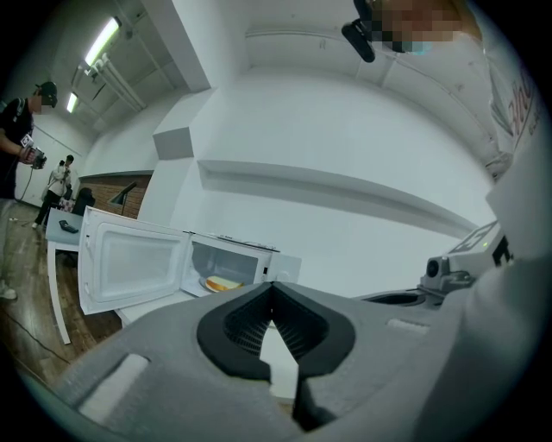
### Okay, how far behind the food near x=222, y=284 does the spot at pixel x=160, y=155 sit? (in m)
0.330 m

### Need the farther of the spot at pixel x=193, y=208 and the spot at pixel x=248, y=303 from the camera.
the spot at pixel x=193, y=208

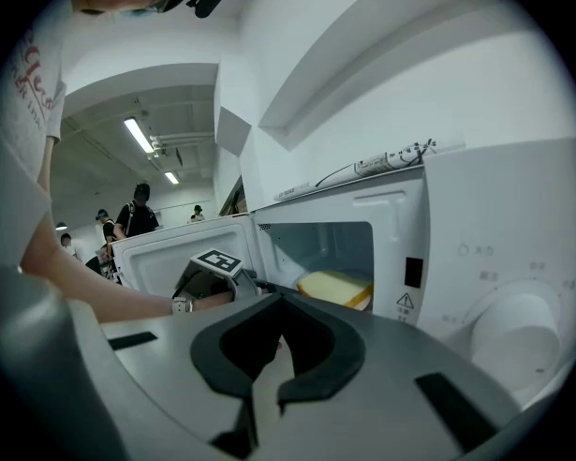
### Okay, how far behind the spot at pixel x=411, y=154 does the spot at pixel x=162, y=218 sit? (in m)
3.862 m

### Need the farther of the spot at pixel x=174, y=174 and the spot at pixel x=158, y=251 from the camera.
the spot at pixel x=174, y=174

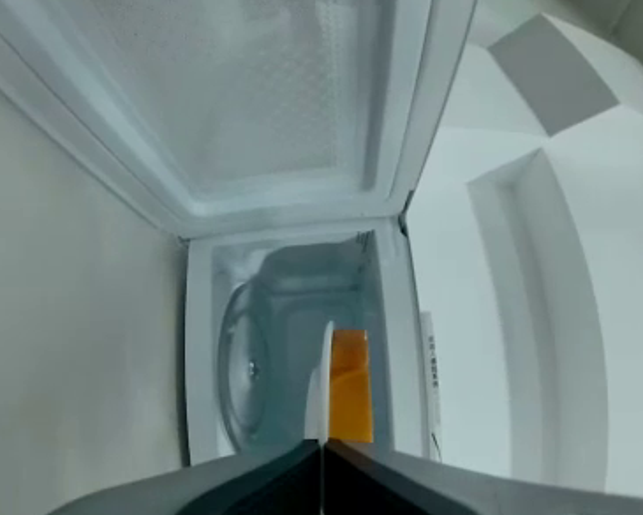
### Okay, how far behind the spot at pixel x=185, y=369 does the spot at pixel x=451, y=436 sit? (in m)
0.228 m

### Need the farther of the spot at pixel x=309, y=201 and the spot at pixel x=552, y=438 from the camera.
the spot at pixel x=552, y=438

